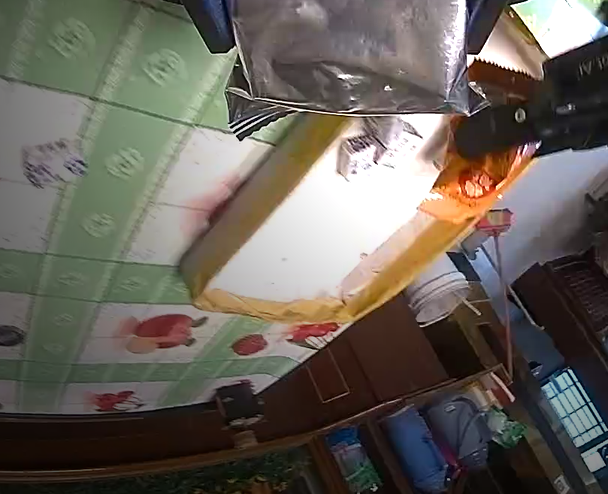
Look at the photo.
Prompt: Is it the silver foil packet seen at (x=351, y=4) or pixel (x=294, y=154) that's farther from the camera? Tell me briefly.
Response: Probably pixel (x=294, y=154).

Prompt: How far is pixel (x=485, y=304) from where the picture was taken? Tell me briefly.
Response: Approximately 240.1 cm.

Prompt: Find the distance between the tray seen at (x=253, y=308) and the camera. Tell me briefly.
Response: 39.0 cm.

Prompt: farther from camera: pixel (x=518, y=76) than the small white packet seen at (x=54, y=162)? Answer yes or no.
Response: no

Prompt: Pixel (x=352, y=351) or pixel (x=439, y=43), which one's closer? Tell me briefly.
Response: That's pixel (x=439, y=43).

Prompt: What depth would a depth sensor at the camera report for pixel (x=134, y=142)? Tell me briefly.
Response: Somewhere near 24.7 cm.

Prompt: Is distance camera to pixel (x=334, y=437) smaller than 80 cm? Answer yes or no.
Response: no

